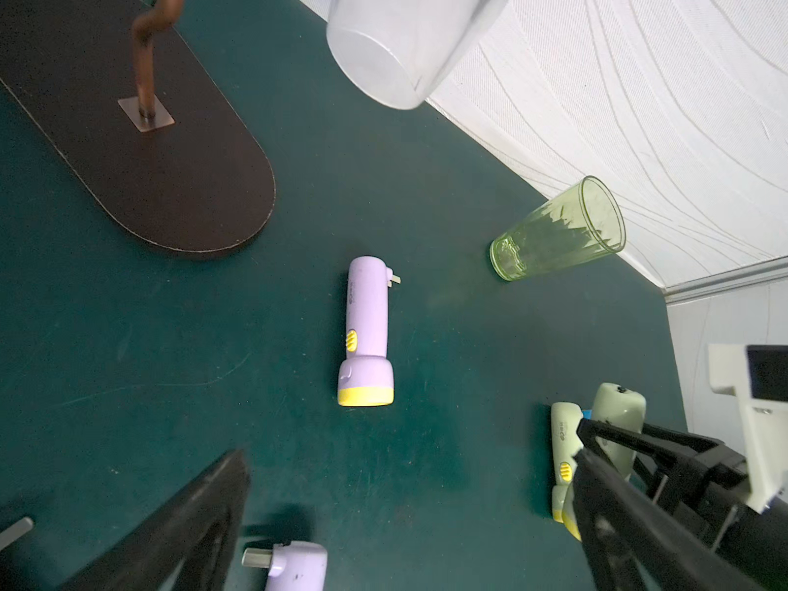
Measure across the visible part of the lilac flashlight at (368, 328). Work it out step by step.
Actual size ≈ 12.0 cm
Edges: (364, 406), (373, 257)
Size in the image = √((373 - 364)² + (406 - 257)²) = 149 px
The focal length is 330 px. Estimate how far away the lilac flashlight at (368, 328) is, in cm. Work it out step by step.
Depth = focal length × actual size / size in the image = 330 × 12.0 / 149 = 26.6 cm
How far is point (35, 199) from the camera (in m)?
0.209
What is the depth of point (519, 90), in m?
0.443
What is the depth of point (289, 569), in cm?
20.6
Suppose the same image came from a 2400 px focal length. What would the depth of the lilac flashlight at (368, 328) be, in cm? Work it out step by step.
Depth = focal length × actual size / size in the image = 2400 × 12.0 / 149 = 193.3 cm
